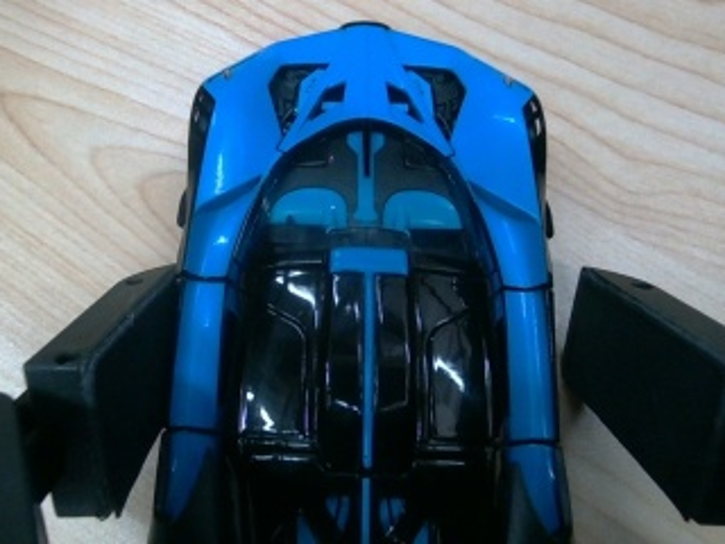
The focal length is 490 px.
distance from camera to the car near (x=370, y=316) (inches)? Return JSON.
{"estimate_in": 2.8}

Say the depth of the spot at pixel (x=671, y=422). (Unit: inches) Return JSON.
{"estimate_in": 2.8}

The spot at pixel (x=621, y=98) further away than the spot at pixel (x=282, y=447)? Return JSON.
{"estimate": true}

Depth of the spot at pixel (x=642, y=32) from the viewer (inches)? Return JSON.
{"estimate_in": 5.2}

